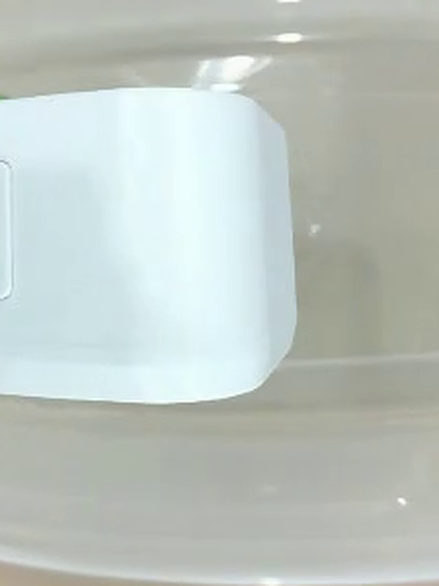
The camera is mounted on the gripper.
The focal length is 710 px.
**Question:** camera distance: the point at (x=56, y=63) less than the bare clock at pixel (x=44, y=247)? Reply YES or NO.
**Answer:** NO.

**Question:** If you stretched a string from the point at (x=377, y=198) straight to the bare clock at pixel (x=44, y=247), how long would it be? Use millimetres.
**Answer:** About 216 mm.

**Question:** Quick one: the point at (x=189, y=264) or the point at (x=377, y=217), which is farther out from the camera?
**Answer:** The point at (x=377, y=217).

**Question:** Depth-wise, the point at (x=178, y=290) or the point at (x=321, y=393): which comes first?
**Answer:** The point at (x=178, y=290).

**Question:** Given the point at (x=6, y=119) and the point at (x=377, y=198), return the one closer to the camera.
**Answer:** The point at (x=6, y=119).

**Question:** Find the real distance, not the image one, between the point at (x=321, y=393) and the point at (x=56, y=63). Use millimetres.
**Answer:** About 188 mm.

